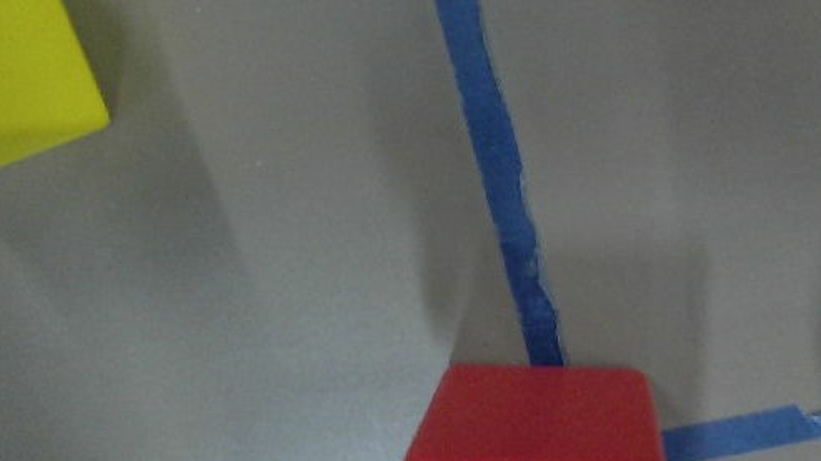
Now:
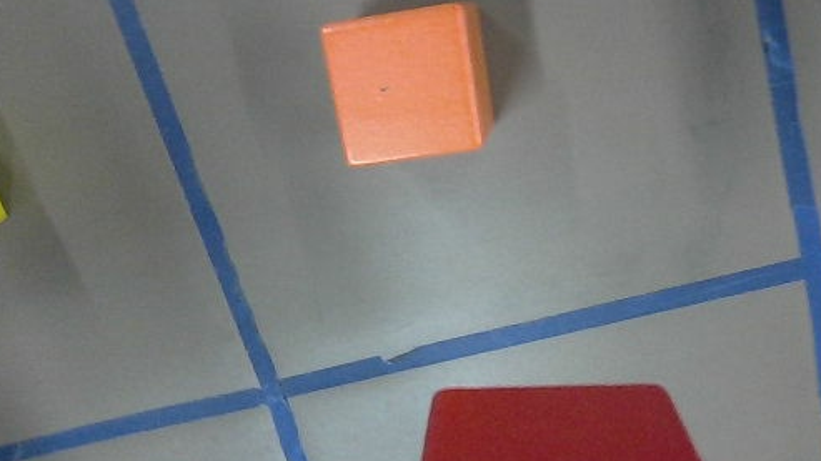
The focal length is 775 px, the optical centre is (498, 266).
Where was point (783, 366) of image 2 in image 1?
out of view
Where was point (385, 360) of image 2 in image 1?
[807, 413]
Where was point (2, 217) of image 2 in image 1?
[101, 121]
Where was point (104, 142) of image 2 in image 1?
out of view
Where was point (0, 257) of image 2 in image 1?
[91, 200]
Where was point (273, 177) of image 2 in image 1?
[640, 41]
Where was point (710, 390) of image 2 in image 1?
out of view
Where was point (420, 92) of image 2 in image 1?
out of view
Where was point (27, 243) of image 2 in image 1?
[142, 175]
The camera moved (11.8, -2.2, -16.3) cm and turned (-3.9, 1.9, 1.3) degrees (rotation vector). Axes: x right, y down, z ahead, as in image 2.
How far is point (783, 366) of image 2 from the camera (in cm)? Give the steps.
Match in image 1: out of view, so can't triangulate
Depth ≈ 33.6 cm
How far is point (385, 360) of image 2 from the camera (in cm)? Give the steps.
Match in image 1: (807, 413)
Lens distortion: small
Corrected for the turn = (807, 413) rotated by (3.9, -1.9, -1.3) degrees = (777, 351)
Disparity in x = 777 - 385 = 392 px
Pixels from centre = 777 - 498 = 279 px
Depth = (focal length × move right - pixels from centre × move ahead) / disparity = (775 × 11.8 - 279 × (-16.3)) / 392 = (9145 - (-4547.7)) / 392 = 13692.7 / 392 = 34.9 cm
